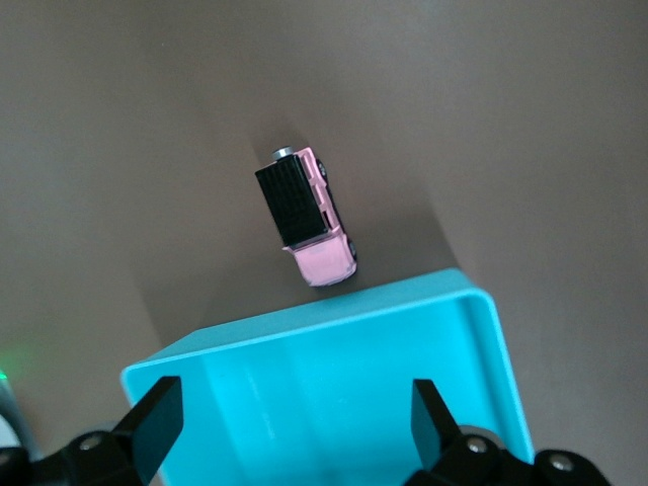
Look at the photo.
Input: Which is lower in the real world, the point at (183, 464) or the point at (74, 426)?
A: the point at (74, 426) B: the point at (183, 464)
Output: A
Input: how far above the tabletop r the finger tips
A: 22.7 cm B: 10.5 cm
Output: A
